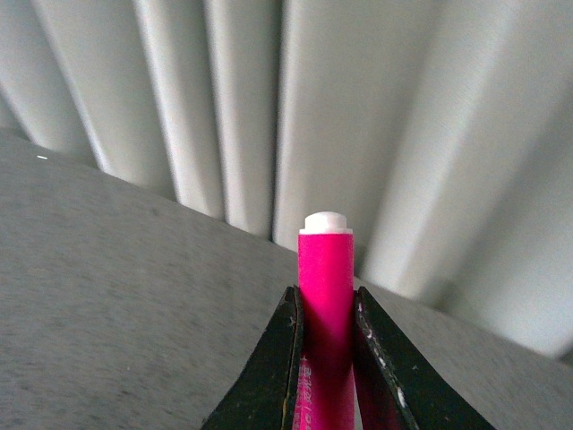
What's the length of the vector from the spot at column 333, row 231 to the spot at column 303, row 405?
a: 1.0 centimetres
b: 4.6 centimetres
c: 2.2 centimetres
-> b
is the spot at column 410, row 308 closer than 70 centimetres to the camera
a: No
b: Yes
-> b
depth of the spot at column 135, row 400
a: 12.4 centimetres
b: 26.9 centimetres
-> b
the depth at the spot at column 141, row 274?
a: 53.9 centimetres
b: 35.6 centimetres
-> b
